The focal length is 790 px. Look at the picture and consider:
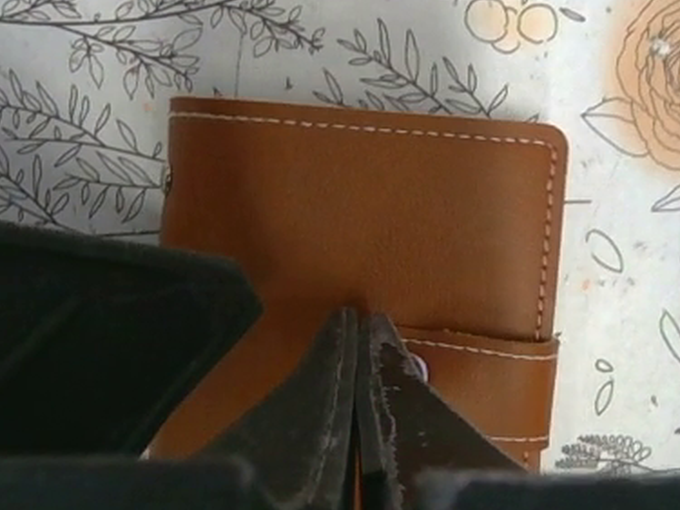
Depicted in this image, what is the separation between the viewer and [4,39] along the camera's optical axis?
16.2cm

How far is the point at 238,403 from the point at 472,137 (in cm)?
7.0

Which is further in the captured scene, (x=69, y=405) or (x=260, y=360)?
(x=260, y=360)

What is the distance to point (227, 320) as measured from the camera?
138 millimetres

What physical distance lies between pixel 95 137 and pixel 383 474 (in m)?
0.113

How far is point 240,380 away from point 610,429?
0.264ft

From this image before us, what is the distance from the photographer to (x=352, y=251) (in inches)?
5.98

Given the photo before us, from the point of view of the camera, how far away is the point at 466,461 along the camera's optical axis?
81mm

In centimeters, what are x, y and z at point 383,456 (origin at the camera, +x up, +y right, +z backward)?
(-2.1, 0.5, -8.2)

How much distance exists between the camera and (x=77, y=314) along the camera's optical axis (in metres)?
0.118

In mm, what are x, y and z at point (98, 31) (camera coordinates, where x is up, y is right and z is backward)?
(46, -50, -162)

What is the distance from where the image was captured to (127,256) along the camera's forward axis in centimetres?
12.4

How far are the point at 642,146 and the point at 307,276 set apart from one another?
7.6cm

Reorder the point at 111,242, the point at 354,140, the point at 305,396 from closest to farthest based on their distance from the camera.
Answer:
the point at 305,396 < the point at 111,242 < the point at 354,140

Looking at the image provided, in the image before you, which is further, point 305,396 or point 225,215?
point 225,215

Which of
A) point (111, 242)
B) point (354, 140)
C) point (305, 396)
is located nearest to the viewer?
point (305, 396)

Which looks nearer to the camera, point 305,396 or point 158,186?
point 305,396

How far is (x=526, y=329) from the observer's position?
159 millimetres

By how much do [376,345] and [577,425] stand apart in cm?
6.9

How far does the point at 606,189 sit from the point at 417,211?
0.143ft

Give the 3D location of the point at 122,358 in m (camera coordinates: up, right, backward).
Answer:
(-0.016, -0.034, -0.124)

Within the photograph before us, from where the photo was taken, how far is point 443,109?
162mm

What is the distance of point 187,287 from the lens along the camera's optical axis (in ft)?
0.434
